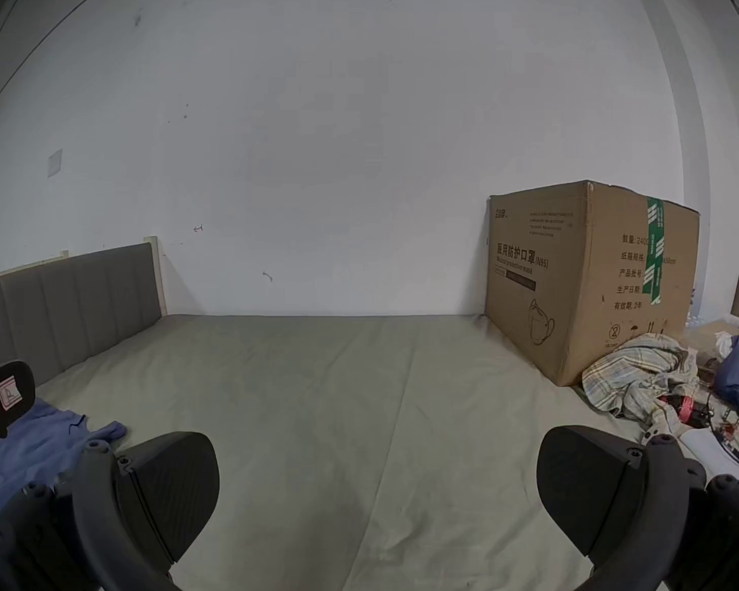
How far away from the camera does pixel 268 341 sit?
925 millimetres

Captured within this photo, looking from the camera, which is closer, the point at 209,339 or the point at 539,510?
the point at 539,510

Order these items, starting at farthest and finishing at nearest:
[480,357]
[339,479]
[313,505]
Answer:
[480,357]
[339,479]
[313,505]

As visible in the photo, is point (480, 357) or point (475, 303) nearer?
point (480, 357)

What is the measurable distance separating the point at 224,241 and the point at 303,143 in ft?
1.745

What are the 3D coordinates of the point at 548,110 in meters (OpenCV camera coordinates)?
(0.780, -0.818, 0.934)

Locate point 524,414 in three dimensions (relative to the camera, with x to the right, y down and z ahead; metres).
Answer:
(0.320, 0.251, 0.514)

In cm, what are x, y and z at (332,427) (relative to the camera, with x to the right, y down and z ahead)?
(-7.3, 25.2, 51.4)

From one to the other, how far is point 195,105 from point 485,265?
149.6 cm

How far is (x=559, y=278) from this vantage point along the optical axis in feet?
2.029

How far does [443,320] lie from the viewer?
109.7 cm

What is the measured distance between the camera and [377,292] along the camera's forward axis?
1.180 metres

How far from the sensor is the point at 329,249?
44.98 inches

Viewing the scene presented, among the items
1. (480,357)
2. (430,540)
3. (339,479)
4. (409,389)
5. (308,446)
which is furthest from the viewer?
(480,357)

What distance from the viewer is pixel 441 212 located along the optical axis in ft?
3.575

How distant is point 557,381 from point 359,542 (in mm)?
592

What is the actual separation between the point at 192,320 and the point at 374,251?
852 mm

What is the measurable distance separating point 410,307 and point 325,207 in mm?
533

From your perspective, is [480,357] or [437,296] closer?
[480,357]

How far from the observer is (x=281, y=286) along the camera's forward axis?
46.69 inches

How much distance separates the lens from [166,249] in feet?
3.792

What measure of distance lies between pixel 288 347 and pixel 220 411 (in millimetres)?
354

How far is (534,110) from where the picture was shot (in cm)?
94.2
